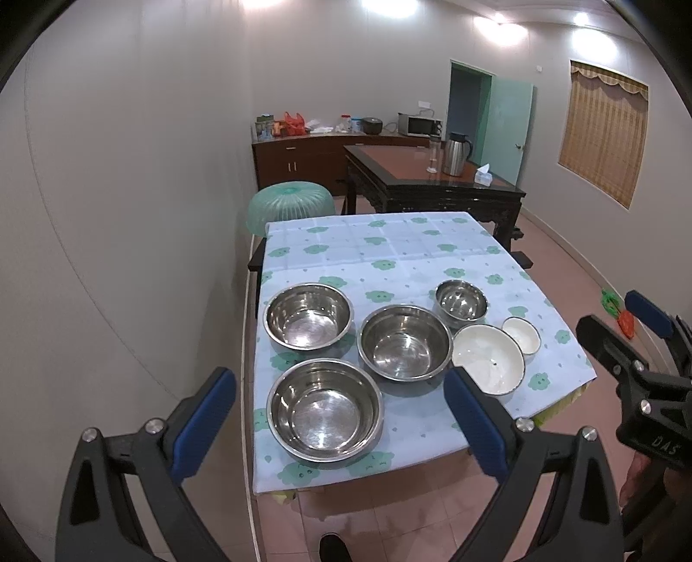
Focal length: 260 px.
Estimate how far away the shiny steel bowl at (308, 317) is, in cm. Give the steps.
Actual span ≈ 14.3 cm
Opposite edges: (308, 283), (308, 350)
Apparent span = 350 − 283 = 67 px
Depth = focal length × actual span ÷ apparent span = 260 × 14.3 ÷ 67 = 55.5 cm
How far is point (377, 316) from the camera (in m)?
0.51
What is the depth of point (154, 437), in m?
0.06
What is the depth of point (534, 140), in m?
2.27
